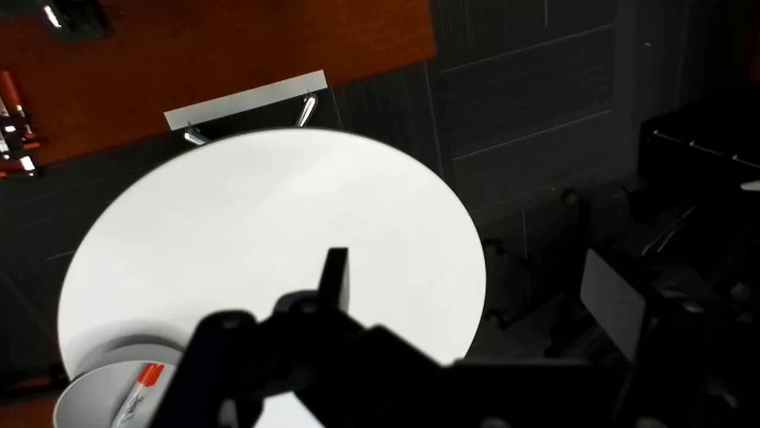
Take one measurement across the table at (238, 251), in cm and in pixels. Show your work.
Physical span ≈ 52.3 cm
Endpoints: (72, 260), (479, 240)
Span in pixels = √((479 - 72)² + (260 - 240)²) = 407 px
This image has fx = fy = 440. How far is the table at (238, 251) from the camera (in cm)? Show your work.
Depth = focal length × physical span / span in pixels = 440 × 52.3 / 407 = 56.5 cm
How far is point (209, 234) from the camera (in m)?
0.538
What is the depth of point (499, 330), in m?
1.817
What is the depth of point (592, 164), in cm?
168.0
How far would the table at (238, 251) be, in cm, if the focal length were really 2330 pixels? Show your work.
Depth = focal length × physical span / span in pixels = 2330 × 52.3 / 407 = 299.4 cm
